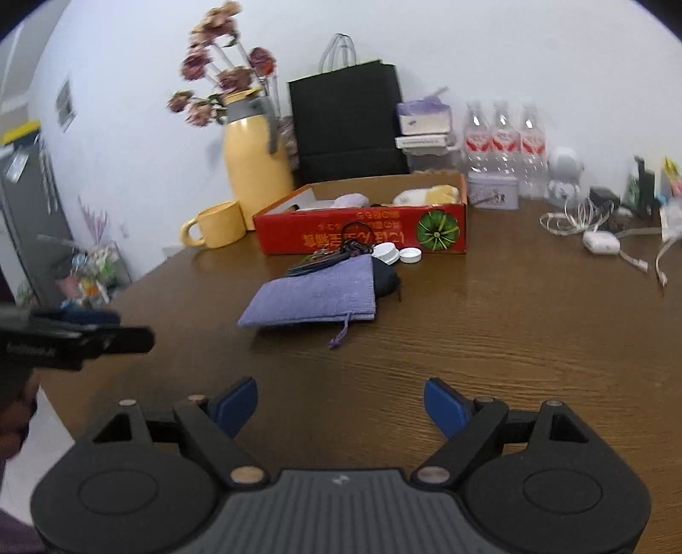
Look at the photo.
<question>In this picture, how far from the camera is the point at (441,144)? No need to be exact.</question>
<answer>Around 0.51 meters</answer>
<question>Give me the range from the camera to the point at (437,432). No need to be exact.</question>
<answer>Around 0.19 meters</answer>
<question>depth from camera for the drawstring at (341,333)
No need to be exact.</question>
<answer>Around 0.29 meters</answer>
